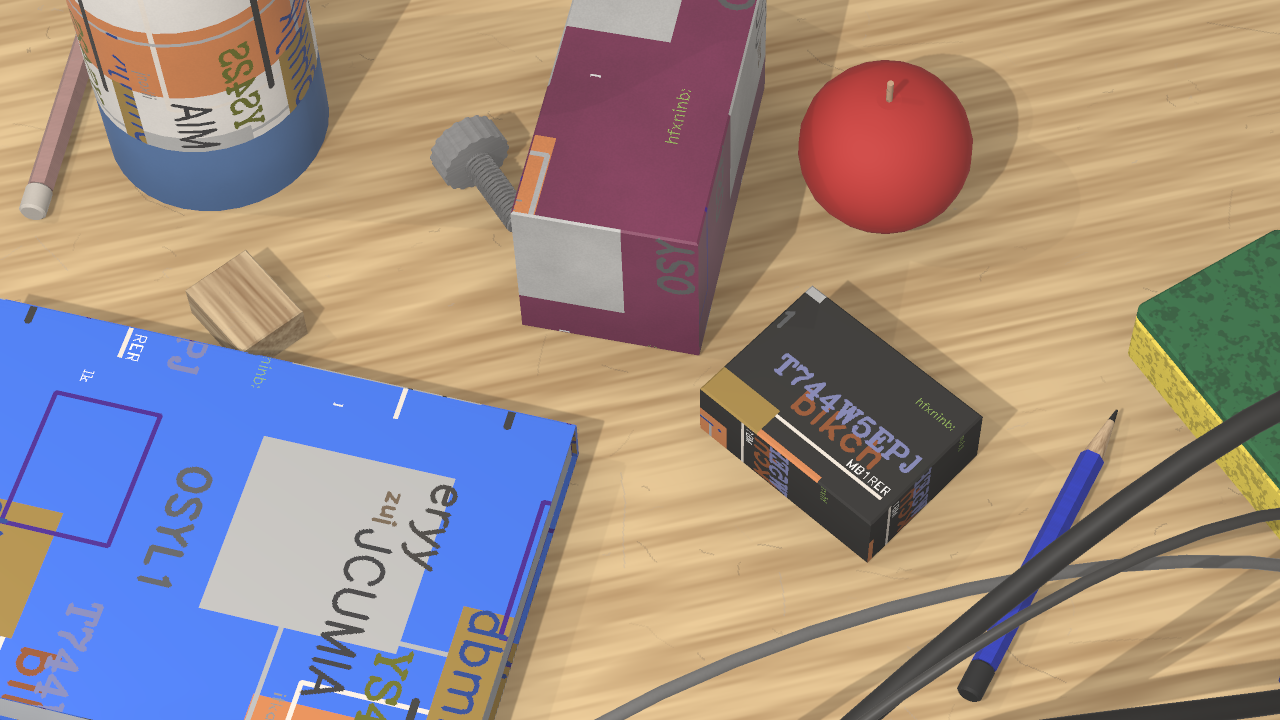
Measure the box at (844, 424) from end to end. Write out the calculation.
Physical span: about 8.7 cm
Edges: (747, 346), (933, 496)
Span in pixels = sqrt((933 - 747)^2 + (496 - 346)^2) = 239 px
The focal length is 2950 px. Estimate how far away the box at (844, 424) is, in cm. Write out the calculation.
Depth = focal length * physical span / span in pixels = 2950 * 8.7 / 239 = 107.4 cm
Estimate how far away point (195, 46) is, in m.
1.06
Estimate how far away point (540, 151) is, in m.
1.07
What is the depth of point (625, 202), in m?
1.06
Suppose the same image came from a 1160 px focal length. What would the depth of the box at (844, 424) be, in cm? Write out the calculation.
Depth = focal length * physical span / span in pixels = 1160 * 8.7 / 239 = 42.2 cm
